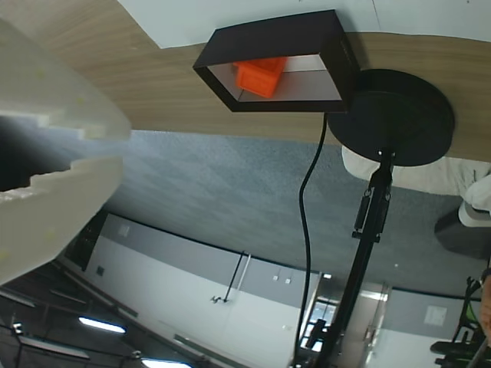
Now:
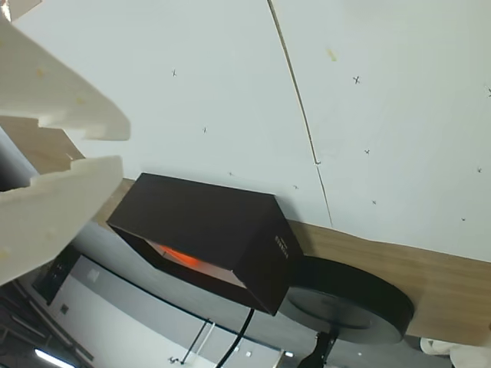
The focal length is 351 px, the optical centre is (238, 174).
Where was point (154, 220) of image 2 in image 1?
[239, 49]
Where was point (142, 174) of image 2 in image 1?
[215, 31]
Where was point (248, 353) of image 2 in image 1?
[287, 281]
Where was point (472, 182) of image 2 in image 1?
out of view
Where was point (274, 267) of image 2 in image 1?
[343, 68]
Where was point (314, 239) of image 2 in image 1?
[368, 47]
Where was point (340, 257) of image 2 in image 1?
[389, 64]
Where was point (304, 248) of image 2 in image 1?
[360, 63]
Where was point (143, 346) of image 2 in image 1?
[184, 291]
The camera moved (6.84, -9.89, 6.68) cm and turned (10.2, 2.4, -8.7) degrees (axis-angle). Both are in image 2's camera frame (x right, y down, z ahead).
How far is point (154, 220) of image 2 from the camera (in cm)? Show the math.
In image 1: (239, 49)
Lens distortion: too large to triangulate
Estimated depth ~ 27.2 cm
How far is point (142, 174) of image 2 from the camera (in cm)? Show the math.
In image 1: (215, 31)
Lens distortion: too large to triangulate
Estimated depth ~ 32.4 cm
